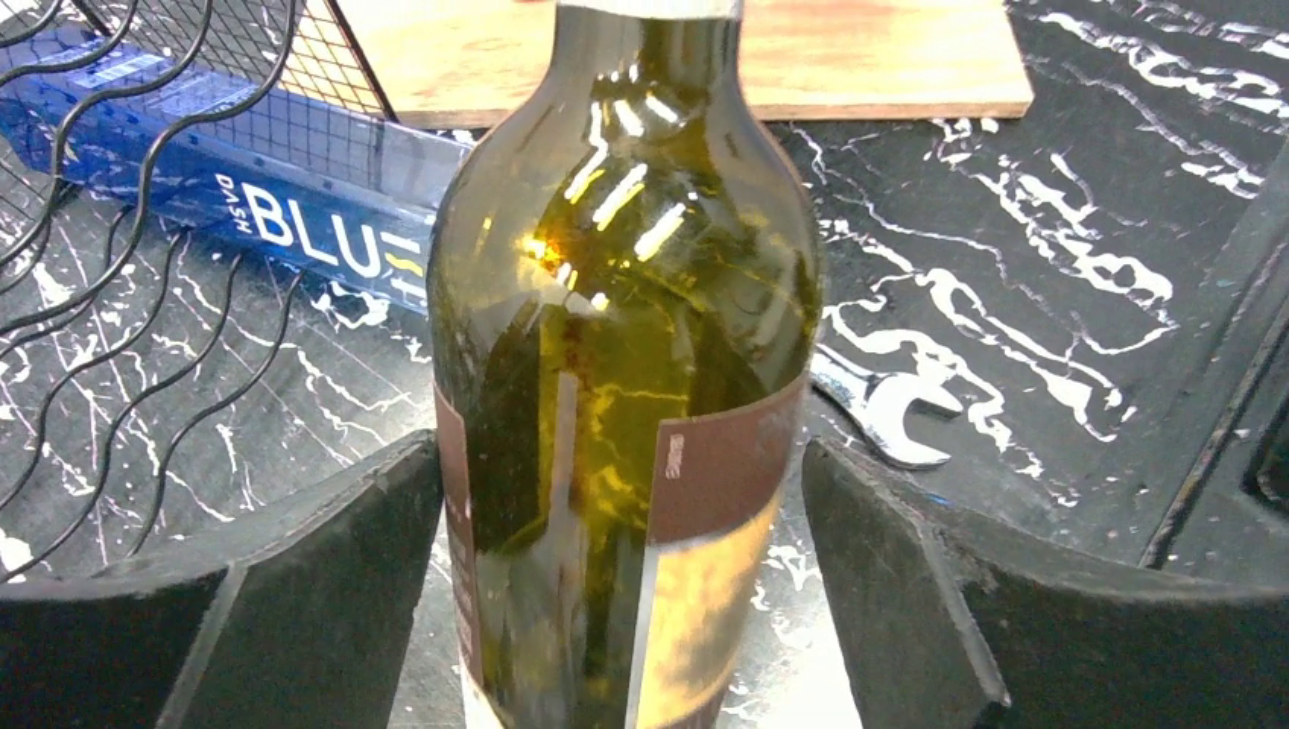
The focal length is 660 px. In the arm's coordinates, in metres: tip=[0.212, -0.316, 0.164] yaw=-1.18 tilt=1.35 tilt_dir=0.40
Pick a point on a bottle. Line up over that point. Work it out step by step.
Bottle: at (623, 277)
Going straight down, the gripper lands at: (622, 448)
Gap right in the picture ≈ 0.003 m
Gap up in the picture ≈ 0.002 m
Picture right, in the arm's axes = (cos(yaw), sin(yaw)) = (cos(-1.18), sin(-1.18)) = (0.381, -0.925)
Picture up, in the arm's axes = (-sin(yaw), cos(yaw)) = (0.925, 0.381)
Move = gap right · picture right + gap up · picture up = 0.003 · (0.381, -0.925) + 0.002 · (0.925, 0.381) = (0.003, -0.002) m
New position = tip + move = (0.212, -0.316) + (0.003, -0.002) = (0.215, -0.318) m
Length of the move = √(0.003² + (-0.002)²) = 0.004 m
Lined up before the move (within 0.02 m)? 0.004 < 0.02, so yes
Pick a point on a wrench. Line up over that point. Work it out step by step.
Wrench: at (874, 395)
Going straight down, the gripper lands at: (622, 448)
Gap right in the picture ≈ 0.110 m
Gap up in the picture ≈ 0.076 m
Picture right, in the arm's axes = (cos(yaw), sin(yaw)) = (cos(-1.18), sin(-1.18)) = (0.381, -0.925)
Picture up, in the arm's axes = (-sin(yaw), cos(yaw)) = (0.925, 0.381)
Move = gap right · picture right + gap up · picture up = 0.110 · (0.381, -0.925) + 0.076 · (0.925, 0.381) = (0.112, -0.073) m
New position = tip + move = (0.212, -0.316) + (0.112, -0.073) = (0.324, -0.389) m
Length of the move = √(0.112² + (-0.073)²) = 0.134 m
Lined up before the move (within 0.02 m)? 0.134 ≥ 0.02, so no
